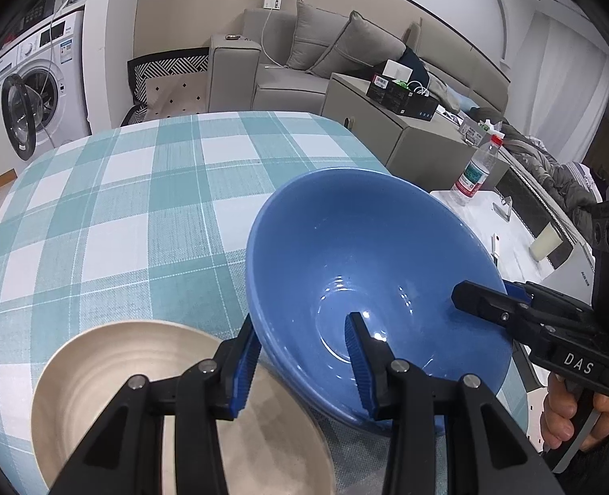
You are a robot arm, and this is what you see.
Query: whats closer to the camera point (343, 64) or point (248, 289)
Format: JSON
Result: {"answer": "point (248, 289)"}
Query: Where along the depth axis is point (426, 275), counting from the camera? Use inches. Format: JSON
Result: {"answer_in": 7.0}
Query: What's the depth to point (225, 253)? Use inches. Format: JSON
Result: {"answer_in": 8.6}
